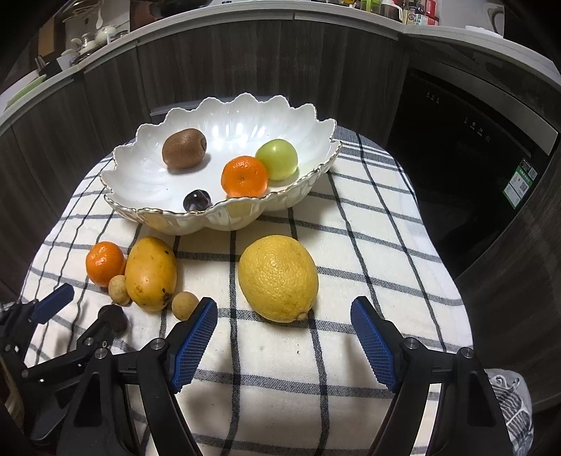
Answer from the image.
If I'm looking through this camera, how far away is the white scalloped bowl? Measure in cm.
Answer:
22.5 cm.
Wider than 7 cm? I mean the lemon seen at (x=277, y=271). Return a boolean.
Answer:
False
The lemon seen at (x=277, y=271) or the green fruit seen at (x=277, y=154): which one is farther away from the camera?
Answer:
The green fruit.
